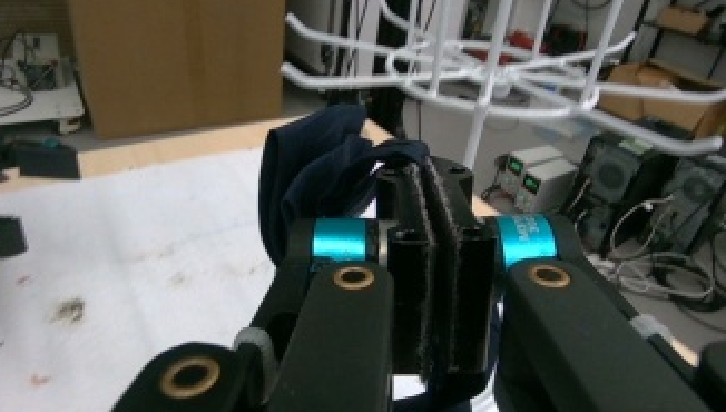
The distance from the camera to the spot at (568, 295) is 6.6 centimetres.
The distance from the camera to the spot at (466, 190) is 10.9 centimetres.
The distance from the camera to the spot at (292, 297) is 7.7 centimetres.
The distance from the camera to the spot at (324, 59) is 220.6 centimetres.
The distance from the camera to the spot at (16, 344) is 31.9 centimetres.
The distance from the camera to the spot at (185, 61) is 180.9 centimetres.
